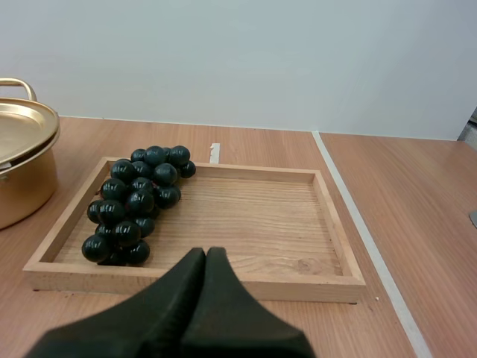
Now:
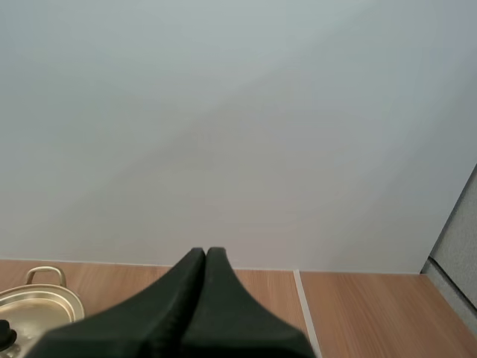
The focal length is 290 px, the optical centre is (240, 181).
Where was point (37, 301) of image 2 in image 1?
[1, 114]
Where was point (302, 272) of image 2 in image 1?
[322, 133]
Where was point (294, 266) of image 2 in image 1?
[312, 128]
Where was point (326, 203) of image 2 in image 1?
[360, 29]
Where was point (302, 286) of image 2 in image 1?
[323, 144]
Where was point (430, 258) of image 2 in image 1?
[470, 122]
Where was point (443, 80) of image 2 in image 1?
out of view
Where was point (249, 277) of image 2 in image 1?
[261, 135]
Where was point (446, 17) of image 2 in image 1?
out of view
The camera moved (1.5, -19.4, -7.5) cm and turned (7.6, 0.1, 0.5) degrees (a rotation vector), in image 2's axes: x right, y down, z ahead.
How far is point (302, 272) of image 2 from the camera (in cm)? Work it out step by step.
In image 1: (322, 133)
Lens distortion: small
Corrected for the turn = (322, 133) rotated by (-7.6, -0.1, -0.5) degrees = (320, 171)
Disparity in y = 171 − 272 = -101 px
Pixels from centre = 171 − 181 = -10 px
Depth = (focal length × move down − pixels from centre × move ahead) / disparity = (290 × (-19.4) − (-10) × (-7.5)) / (-101) = (-5626 − 75) / (-101) = -5701 / (-101) = 56.4 cm
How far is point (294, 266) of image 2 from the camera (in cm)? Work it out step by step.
In image 1: (312, 128)
Lens distortion: small
Corrected for the turn = (312, 128) rotated by (-7.6, -0.1, -0.5) degrees = (310, 166)
Disparity in y = 166 − 266 = -100 px
Pixels from centre = 166 − 181 = -15 px
Depth = (focal length × move down − pixels from centre × move ahead) / disparity = (290 × (-19.4) − (-15) × (-7.5)) / (-100) = (-5626 − 112.5) / (-100) = -5738.5 / (-100) = 57.4 cm
